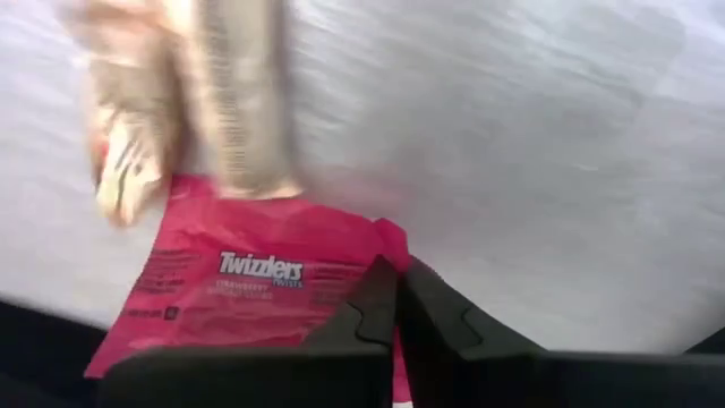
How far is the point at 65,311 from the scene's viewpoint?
0.634ft

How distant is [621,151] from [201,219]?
0.123 metres

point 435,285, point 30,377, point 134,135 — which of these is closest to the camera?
point 435,285

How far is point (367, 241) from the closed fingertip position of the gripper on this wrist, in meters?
0.013

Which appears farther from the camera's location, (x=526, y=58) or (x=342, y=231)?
(x=342, y=231)

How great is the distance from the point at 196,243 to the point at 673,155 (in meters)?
0.137

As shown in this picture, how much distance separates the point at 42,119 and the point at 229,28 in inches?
3.30

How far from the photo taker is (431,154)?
107 mm

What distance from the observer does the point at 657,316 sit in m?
0.132

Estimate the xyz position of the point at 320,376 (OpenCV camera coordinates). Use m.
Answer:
(-0.004, 0.016, 0.035)

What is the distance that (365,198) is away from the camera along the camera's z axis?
4.75 inches

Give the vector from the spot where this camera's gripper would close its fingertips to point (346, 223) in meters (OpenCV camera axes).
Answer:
(-0.016, -0.013, 0.005)

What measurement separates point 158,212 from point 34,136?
0.047 m

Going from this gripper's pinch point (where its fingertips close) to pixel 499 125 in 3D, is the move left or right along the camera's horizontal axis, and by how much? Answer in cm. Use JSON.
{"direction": "right", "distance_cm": 2.6}

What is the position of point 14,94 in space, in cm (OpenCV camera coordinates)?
(-11.4, -3.6, 11.8)

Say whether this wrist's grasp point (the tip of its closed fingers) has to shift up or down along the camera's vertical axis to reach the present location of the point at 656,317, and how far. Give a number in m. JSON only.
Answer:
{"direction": "down", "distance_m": 0.022}

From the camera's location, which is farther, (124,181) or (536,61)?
(124,181)

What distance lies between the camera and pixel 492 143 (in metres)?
0.102

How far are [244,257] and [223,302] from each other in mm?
14

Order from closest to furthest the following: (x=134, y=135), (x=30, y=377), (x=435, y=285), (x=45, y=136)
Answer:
1. (x=435, y=285)
2. (x=134, y=135)
3. (x=45, y=136)
4. (x=30, y=377)

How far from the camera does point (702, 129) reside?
0.091 metres

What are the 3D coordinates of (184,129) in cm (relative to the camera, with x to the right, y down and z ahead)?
(-5.3, -2.2, 10.7)

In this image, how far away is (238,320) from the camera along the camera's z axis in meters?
0.106

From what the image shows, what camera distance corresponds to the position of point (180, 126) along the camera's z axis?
106 mm

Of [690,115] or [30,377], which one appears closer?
[690,115]

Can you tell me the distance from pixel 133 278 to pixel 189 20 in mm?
128

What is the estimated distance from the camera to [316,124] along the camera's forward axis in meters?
0.106
